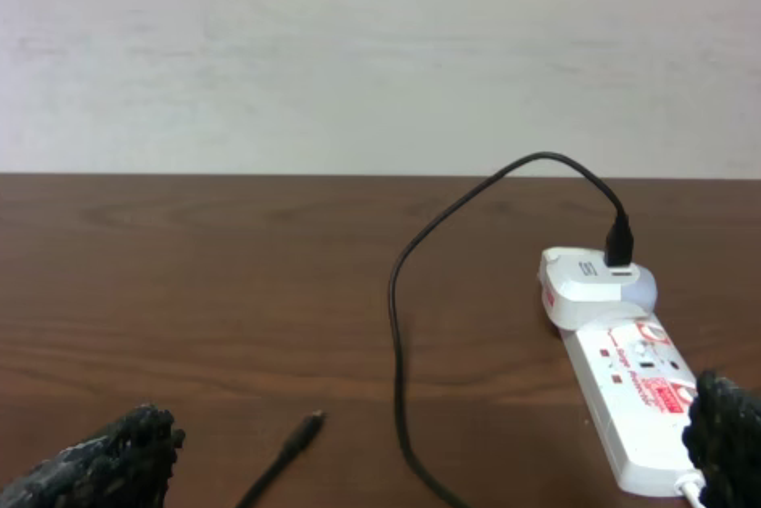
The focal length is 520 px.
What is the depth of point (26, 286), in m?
0.412
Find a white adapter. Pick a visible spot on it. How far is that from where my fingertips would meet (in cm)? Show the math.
Where the fingertips would meet: pixel (409, 438), depth ~ 9.5 cm
White adapter: pixel (636, 378), depth ~ 28.5 cm
Forward = object depth - fingertip depth = 28.5 - 9.5 = 19.0 cm
Right of the fingertips ~ 12.3 cm
Down from the fingertips ~ 3.8 cm
Total distance = sqrt(forward**2 + right**2 + down**2) = sqrt(19.0**2 + 12.3**2 + 3.8**2) = 23.0 cm
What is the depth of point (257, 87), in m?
0.568
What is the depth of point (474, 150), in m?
0.593
